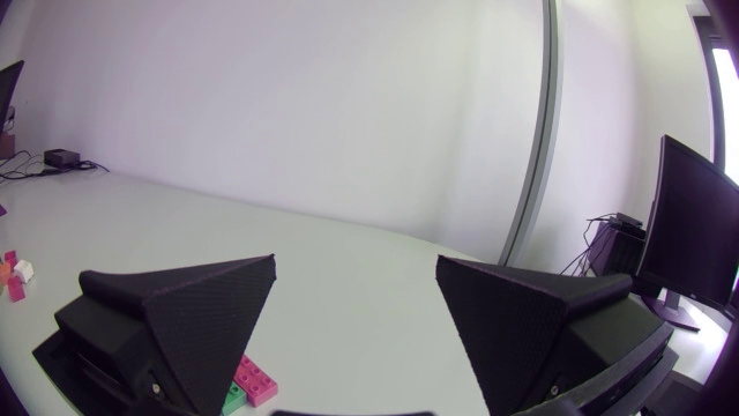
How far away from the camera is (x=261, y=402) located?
0.178 meters

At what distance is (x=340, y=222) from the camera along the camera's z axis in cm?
79.0

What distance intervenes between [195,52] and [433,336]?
0.963m

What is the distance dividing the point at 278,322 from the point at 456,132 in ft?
2.384

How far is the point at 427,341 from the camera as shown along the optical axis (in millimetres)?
326

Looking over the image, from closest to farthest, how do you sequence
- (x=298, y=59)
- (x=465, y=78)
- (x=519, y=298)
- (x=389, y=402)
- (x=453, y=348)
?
(x=519, y=298)
(x=389, y=402)
(x=453, y=348)
(x=298, y=59)
(x=465, y=78)

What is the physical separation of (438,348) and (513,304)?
319 mm

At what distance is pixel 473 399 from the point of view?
0.714ft

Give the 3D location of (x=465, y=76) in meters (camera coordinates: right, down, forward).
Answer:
(0.342, -0.379, 0.740)

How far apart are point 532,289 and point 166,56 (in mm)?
1019

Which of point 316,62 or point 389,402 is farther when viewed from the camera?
point 316,62

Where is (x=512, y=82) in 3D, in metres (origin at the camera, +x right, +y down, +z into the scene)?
(0.537, -0.395, 0.756)

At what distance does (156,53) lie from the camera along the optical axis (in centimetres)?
60.4

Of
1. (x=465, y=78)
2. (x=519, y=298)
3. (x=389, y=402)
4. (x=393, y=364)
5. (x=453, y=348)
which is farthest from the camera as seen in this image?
(x=465, y=78)

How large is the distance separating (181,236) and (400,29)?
803mm

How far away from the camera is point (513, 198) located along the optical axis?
85.0 cm

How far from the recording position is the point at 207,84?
66.6 centimetres

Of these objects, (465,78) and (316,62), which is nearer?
(316,62)

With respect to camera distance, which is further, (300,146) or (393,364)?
(300,146)

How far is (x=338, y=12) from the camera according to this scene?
654 millimetres

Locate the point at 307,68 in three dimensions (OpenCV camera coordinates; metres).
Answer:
(-0.151, -0.365, 0.692)

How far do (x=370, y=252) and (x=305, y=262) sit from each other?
17.6 centimetres

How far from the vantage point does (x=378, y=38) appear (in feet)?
2.257
